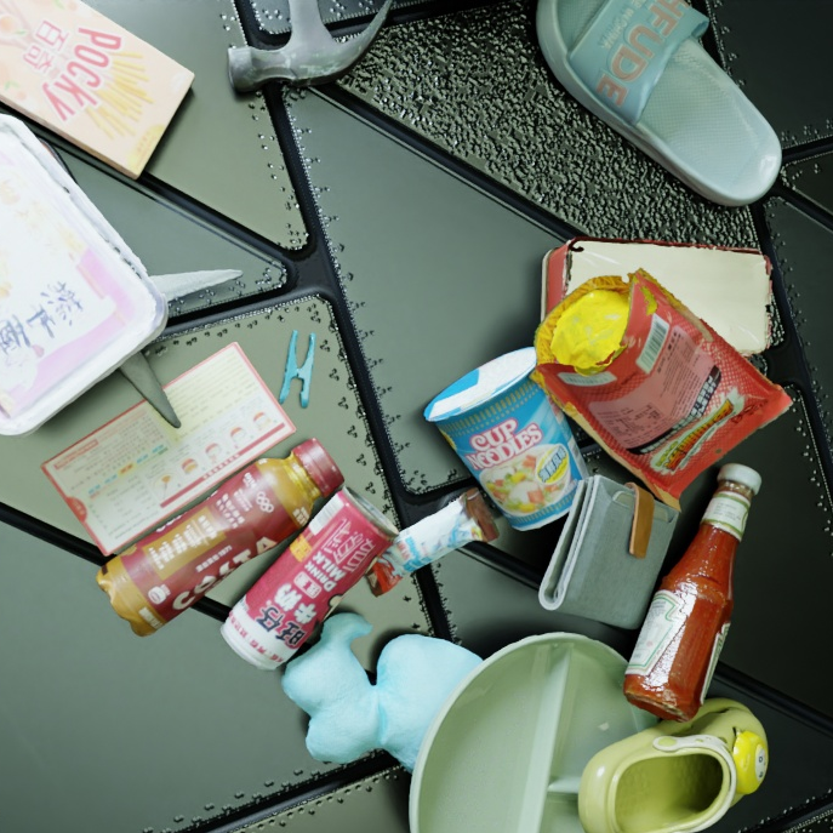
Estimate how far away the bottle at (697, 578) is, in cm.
86.3
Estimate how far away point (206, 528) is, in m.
0.747
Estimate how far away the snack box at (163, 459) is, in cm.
77.9
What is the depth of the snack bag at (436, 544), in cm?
82.1
